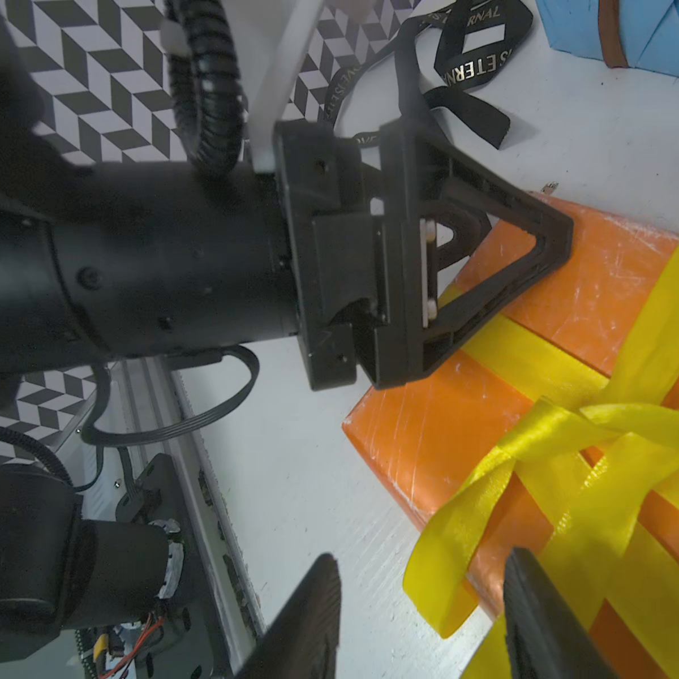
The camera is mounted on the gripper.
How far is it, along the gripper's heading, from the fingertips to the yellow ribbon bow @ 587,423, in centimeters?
3.2

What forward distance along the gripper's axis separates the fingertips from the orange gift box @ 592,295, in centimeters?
6.8

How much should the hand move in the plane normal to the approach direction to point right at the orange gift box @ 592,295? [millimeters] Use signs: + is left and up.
[-65, 44]

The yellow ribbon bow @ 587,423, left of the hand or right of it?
right

